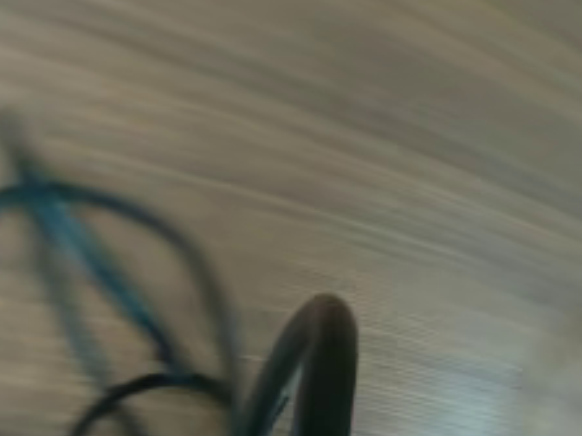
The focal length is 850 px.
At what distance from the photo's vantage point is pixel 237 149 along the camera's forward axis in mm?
369

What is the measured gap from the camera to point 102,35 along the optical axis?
343 millimetres

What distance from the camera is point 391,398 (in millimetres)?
399

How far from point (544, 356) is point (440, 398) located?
7.3 cm

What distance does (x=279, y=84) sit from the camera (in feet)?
1.247

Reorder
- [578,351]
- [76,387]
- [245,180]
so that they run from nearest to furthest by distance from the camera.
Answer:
[76,387]
[245,180]
[578,351]

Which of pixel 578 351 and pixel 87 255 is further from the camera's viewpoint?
pixel 578 351

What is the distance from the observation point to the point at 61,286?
1.079 ft

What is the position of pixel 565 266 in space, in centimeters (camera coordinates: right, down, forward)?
(15.1, 2.7, 46.0)

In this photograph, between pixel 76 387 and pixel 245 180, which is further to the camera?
pixel 245 180

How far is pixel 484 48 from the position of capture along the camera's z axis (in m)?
0.441

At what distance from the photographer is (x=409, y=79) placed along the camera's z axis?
1.362ft

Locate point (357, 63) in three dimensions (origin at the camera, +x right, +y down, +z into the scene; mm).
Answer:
(32, -73, 401)

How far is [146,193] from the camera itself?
0.347 m

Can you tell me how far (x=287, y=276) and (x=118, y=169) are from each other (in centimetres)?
8.8

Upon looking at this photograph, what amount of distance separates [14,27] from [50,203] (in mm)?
69

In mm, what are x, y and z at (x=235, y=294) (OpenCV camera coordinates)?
(-24, 33, 364)

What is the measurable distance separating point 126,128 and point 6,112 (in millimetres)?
47

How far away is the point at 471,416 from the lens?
1.387 feet

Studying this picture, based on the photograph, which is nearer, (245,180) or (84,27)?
(84,27)

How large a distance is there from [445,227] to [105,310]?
0.578 ft

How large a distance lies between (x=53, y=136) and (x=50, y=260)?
0.048m

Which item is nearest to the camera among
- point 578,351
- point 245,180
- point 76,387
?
point 76,387
